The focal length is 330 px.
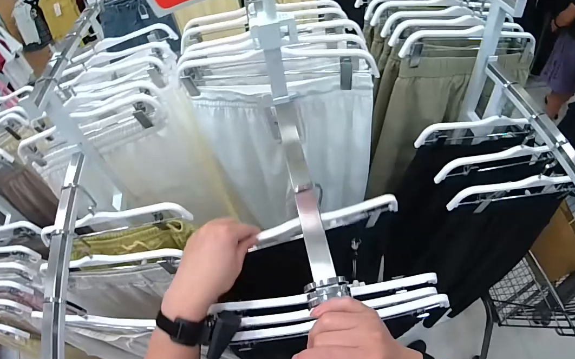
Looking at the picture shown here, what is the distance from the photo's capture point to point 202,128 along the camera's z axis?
66.9 centimetres

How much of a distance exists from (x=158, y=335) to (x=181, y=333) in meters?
0.038

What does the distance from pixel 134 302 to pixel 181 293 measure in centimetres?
35.7

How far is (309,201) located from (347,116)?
0.885ft

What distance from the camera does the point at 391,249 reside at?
3.172 ft

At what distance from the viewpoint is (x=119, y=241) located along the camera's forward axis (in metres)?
0.615

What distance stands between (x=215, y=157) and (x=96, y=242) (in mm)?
325

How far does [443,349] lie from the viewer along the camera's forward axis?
1266 mm

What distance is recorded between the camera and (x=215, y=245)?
0.403m

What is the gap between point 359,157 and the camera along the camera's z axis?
0.697 m

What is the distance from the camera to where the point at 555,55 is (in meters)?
1.419

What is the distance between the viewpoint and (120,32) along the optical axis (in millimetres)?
1502

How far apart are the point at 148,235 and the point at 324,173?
40.3 centimetres

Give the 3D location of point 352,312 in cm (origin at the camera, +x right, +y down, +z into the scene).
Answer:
(6.5, 13.3, 31.0)

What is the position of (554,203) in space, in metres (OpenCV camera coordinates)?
(0.585, 0.051, 0.554)

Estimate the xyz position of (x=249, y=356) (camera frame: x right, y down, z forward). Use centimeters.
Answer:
(-9.5, 43.8, 73.8)

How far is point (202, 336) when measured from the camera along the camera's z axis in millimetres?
379
